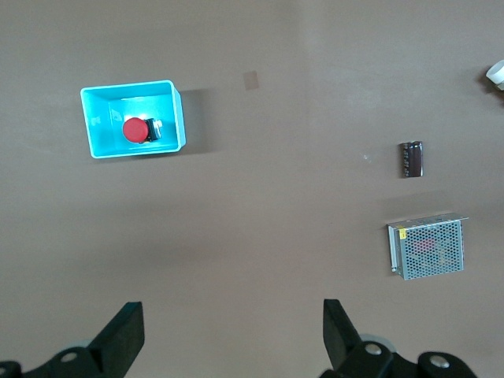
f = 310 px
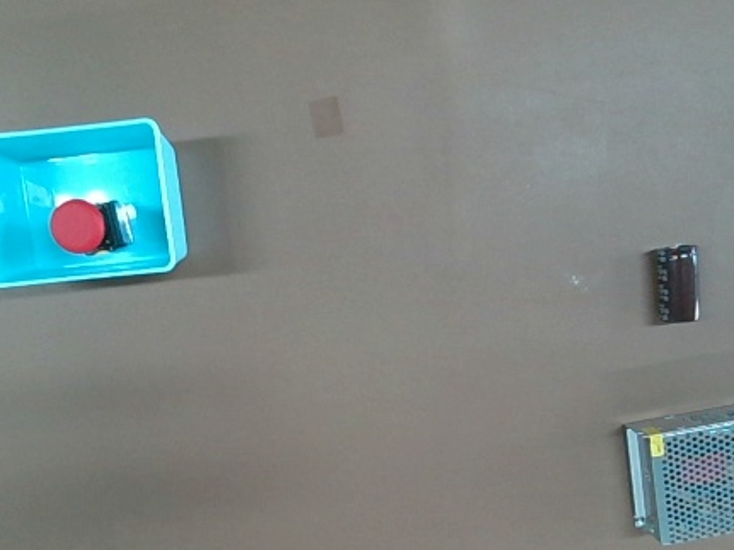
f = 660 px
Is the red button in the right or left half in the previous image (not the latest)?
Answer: left
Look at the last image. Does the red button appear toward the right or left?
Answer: left
